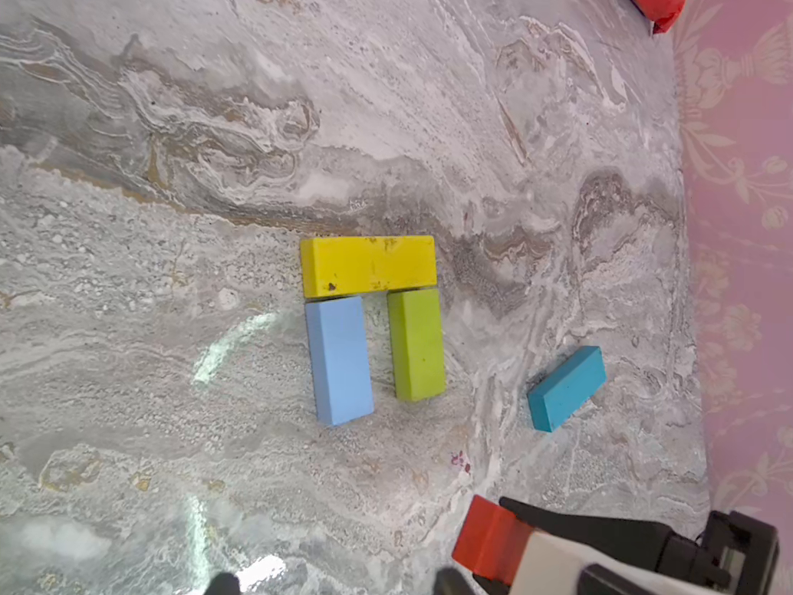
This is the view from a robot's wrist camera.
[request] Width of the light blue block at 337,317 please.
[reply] 3cm
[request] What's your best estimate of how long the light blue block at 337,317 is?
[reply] 6cm
